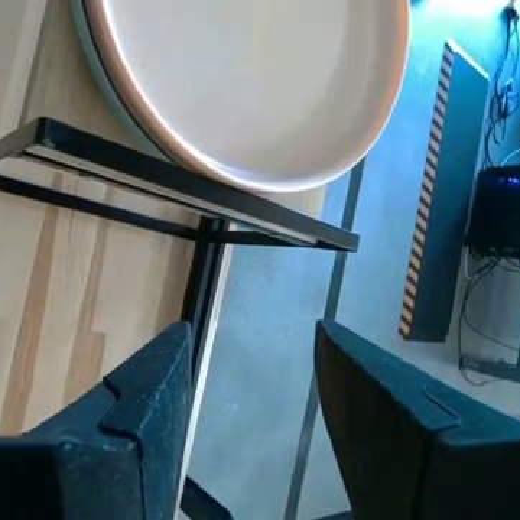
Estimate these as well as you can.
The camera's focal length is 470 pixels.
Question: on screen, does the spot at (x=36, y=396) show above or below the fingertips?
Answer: Below.

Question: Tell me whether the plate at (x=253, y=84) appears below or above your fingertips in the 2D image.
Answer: Above.

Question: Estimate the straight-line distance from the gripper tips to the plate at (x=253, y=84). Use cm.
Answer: 17.3 centimetres.

